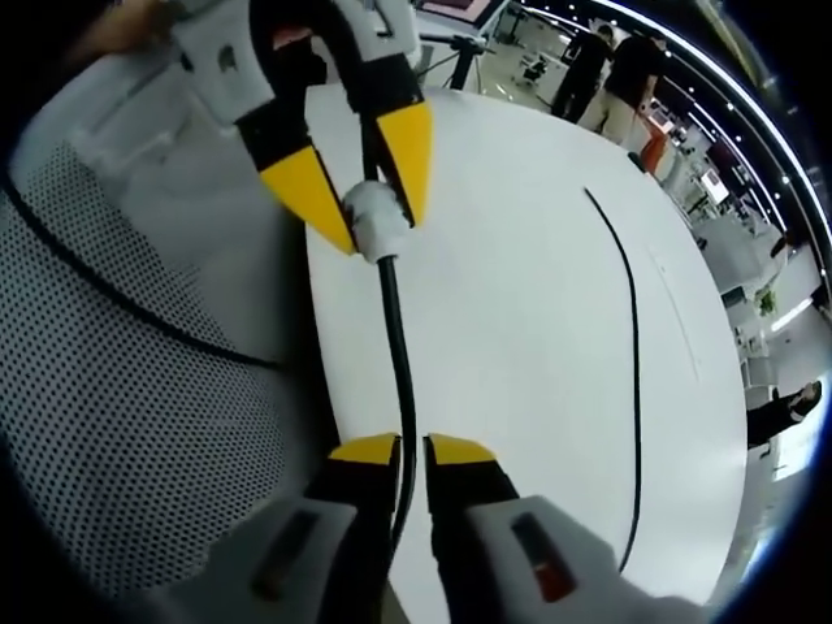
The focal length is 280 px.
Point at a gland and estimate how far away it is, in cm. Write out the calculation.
Position in the image: (376, 215)
Opposite edges: (351, 228), (402, 211)
Size in the image = sqrt((402 - 351)^2 + (228 - 211)^2) = 54 px
True size: about 2.1 cm
Distance from the camera = focal length * true size / size in the image = 280 * 2.1 / 54 = 10.9 cm
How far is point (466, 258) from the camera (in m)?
0.252
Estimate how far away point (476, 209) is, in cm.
28.3
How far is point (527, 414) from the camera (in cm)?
20.4
